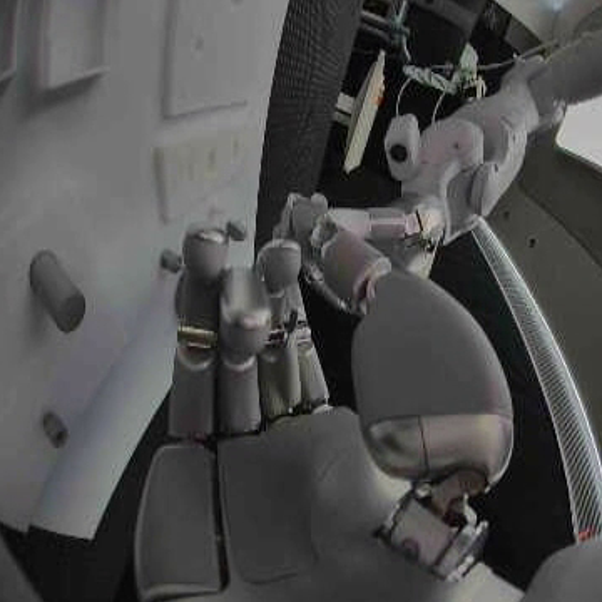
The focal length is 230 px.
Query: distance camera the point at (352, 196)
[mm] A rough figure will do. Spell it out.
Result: One thousand eight hundred twenty-nine millimetres
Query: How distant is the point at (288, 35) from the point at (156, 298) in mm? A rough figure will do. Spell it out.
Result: Two hundred seventy-nine millimetres
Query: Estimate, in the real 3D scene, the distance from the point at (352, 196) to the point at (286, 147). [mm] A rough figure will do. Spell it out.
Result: One thousand six hundred thirty-three millimetres
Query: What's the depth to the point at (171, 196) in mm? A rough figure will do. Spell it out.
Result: One hundred fifty millimetres
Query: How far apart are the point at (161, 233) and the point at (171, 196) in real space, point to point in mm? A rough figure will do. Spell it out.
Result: Twenty-seven millimetres
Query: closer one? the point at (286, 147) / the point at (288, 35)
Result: The point at (288, 35)
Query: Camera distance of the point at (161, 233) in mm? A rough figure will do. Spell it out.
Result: One hundred sixty-two millimetres
